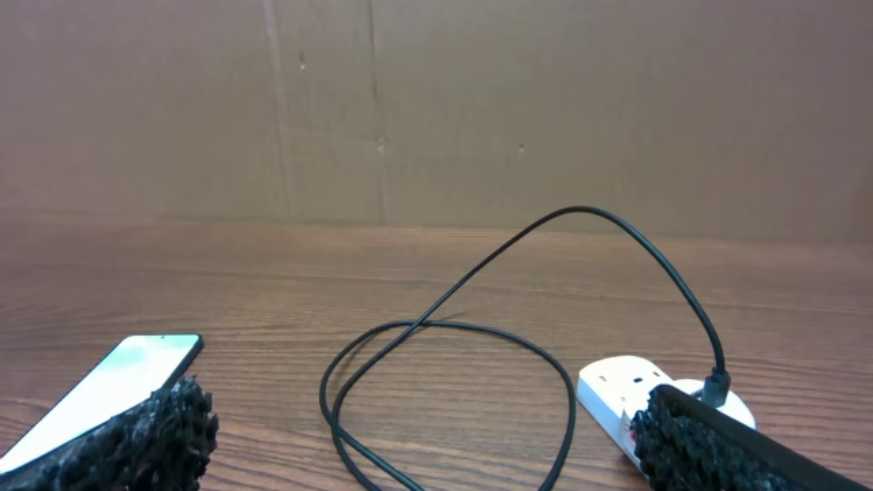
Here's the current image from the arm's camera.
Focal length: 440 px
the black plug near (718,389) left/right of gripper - right
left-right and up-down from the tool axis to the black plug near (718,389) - right: 0.16 m and down: 0.10 m
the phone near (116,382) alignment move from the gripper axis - left: 0.26 m and down: 0.18 m
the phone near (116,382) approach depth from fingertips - 0.20 m
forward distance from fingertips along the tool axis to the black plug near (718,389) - 0.12 m
